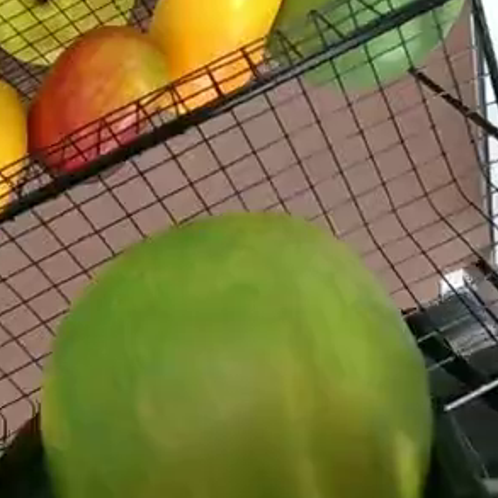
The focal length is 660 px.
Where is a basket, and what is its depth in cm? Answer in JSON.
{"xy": [418, 130], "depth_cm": 67.0}
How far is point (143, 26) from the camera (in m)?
0.54
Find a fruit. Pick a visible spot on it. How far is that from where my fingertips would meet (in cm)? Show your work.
Where the fingertips would meet: pixel (246, 418), depth ~ 15.6 cm
Fruit: pixel (237, 422), depth ~ 10.6 cm
Forward = object depth - fingertip depth = 10.6 - 15.6 = -5.0 cm
Right of the fingertips ~ 0.1 cm
Down from the fingertips ~ -1.7 cm
Total distance = sqrt(forward**2 + right**2 + down**2) = sqrt((-5.0)**2 + 0.1**2 + (-1.7)**2) = 5.3 cm
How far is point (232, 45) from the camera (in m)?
0.35
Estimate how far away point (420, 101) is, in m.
0.65
